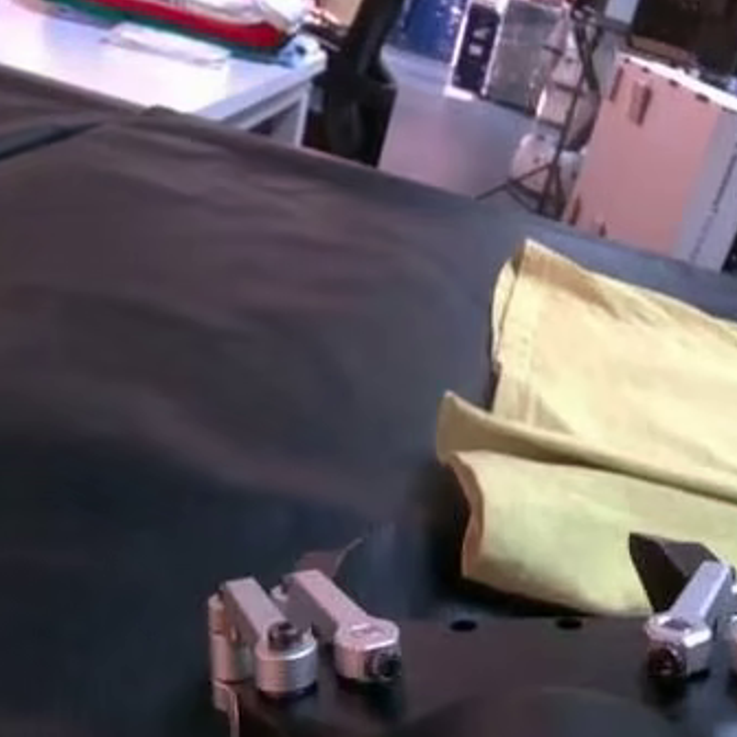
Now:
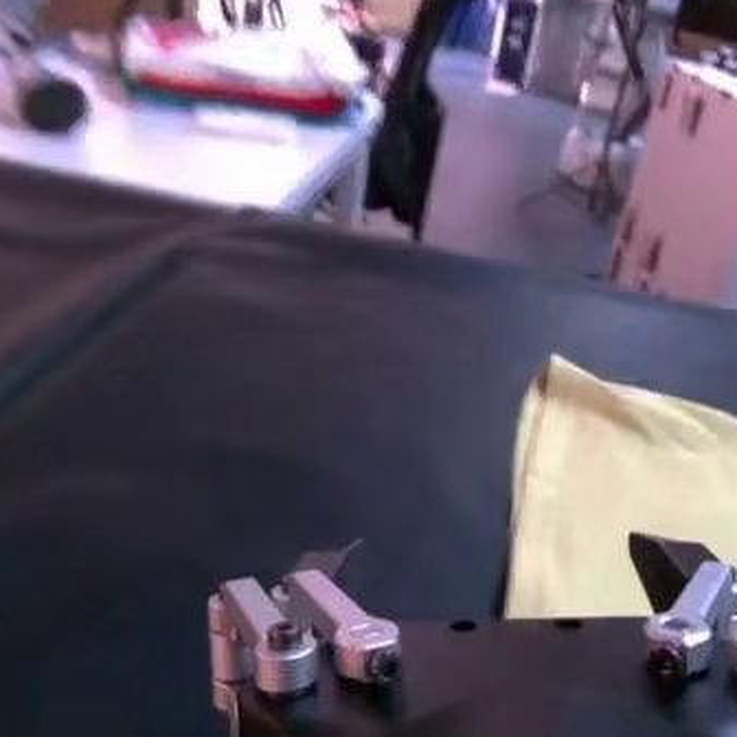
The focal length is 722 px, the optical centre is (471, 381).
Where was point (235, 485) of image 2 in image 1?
[94, 327]
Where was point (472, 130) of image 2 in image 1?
[428, 129]
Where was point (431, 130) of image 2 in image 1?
[382, 109]
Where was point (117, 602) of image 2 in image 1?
out of view
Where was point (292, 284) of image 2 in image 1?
[198, 172]
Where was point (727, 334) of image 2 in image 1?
[656, 270]
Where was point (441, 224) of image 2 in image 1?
hidden
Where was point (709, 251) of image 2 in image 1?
[649, 237]
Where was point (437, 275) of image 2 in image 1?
[359, 185]
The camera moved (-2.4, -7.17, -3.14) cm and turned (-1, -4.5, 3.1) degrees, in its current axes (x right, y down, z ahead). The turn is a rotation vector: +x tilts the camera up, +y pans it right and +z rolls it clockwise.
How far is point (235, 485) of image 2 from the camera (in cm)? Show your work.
In image 1: (94, 327)
Lens distortion: small
Without the rotation = (94, 327) rotated by (1, 4.5, -3.1) degrees = (160, 335)
Shift in y = 335 - 485 = -150 px
Pixels from centre = 335 - 381 = -46 px
Depth = (focal length * move down - pixels from centre * move ahead) / shift = (722 * (-7.17) - (-46) * (-3.14)) / (-150) = (-5176.74 - 144.44) / (-150) = -5321.18 / (-150) = 35.5 cm
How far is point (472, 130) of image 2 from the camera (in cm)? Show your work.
In image 1: (428, 129)
Lens distortion: small
Without the rotation = (428, 129) rotated by (1, 4.5, -3.1) degrees = (471, 117)
Shift in y = 117 - 130 = -13 px
Pixels from centre = 117 - 381 = -264 px
Depth = (focal length * move down - pixels from centre * move ahead) / shift = (722 * (-7.17) - (-264) * (-3.14)) / (-13) = (-5176.74 - 828.96) / (-13) = -6005.7 / (-13) = 462.0 cm
